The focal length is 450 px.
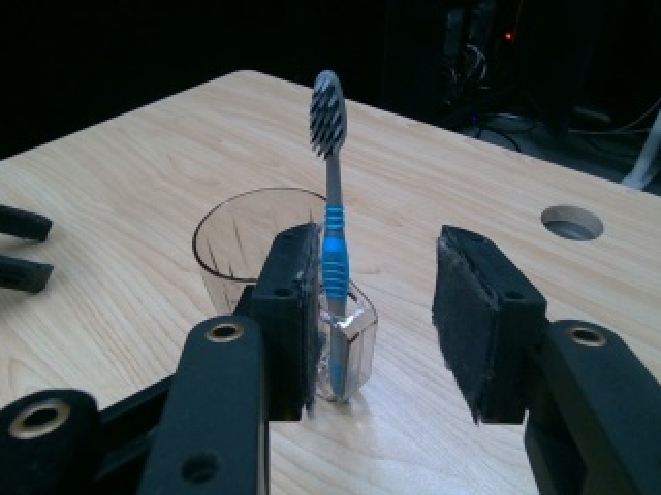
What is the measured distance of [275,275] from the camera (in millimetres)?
82

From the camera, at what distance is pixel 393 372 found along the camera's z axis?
0.279m

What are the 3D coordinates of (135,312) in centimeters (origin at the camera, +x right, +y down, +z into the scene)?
(-14.3, 4.8, 33.3)

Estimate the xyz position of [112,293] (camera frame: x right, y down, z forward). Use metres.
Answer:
(-0.168, 0.036, 0.350)

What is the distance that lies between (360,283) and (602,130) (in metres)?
1.965

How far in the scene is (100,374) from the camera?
0.293m

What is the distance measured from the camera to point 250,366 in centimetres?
6.4

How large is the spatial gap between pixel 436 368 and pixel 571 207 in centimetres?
22.2

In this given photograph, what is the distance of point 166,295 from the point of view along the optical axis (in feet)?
1.126

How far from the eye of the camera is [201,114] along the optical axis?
595 millimetres

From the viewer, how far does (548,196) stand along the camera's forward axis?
41.1cm

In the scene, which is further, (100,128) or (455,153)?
(100,128)

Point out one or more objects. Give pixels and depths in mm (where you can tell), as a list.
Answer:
- small clear holder (348, 357)
- cup (242, 242): 275 mm

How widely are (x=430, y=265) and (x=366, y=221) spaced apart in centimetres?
7.6

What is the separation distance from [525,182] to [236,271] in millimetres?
299

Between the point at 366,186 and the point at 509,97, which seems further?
the point at 509,97

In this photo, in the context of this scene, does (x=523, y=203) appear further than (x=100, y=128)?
No

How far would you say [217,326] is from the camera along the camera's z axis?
0.239ft
